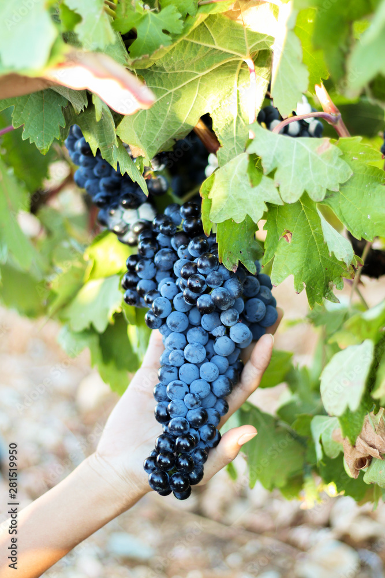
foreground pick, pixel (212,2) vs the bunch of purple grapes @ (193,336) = pixel (212,2)
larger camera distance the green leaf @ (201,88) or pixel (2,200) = pixel (2,200)
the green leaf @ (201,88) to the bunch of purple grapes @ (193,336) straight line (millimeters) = 169
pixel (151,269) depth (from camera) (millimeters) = 461
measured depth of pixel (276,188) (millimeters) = 374
